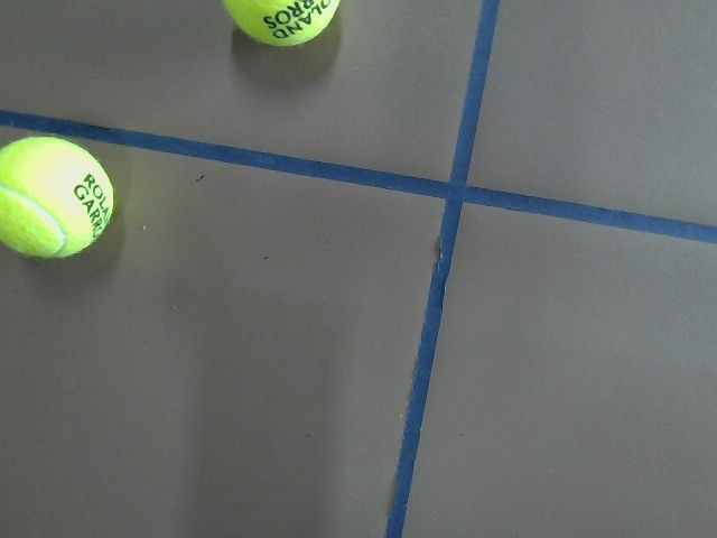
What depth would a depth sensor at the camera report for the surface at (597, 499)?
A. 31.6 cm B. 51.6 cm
A. 31.6 cm
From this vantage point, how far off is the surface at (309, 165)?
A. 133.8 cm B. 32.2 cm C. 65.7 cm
B. 32.2 cm
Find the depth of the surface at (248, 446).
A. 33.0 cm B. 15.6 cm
A. 33.0 cm
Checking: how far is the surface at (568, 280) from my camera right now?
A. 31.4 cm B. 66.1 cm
A. 31.4 cm
